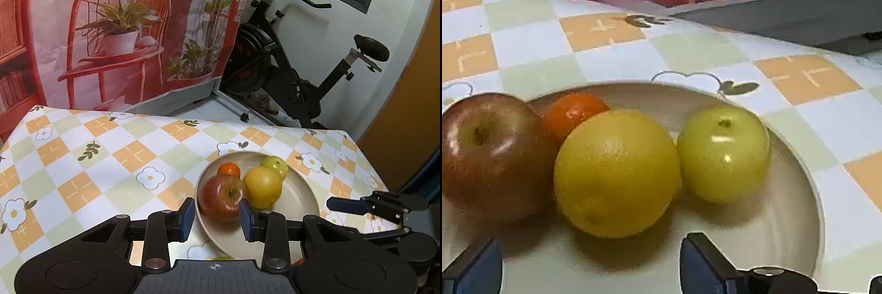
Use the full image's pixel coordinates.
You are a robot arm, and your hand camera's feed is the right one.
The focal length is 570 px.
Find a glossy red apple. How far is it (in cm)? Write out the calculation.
Location: (488, 156)
Endpoints: (460, 100), (526, 220)
Span in pixels = √((526 − 460)² + (220 − 100)²) = 137 px
Actual span ≈ 6.5 cm
Distance = focal length × actual span ÷ span in pixels = 570 × 6.5 ÷ 137 = 27.0 cm
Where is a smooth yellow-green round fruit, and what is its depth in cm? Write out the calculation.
Location: (724, 152)
Endpoints: (717, 105), (734, 203)
Span in pixels = √((734 − 717)² + (203 − 105)²) = 99 px
Actual span ≈ 4.8 cm
Distance = focal length × actual span ÷ span in pixels = 570 × 4.8 ÷ 99 = 27.6 cm
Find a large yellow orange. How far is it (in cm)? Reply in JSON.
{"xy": [617, 172], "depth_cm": 23.7}
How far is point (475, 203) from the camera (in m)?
0.26
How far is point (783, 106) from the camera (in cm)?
33.4
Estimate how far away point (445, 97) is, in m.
0.39
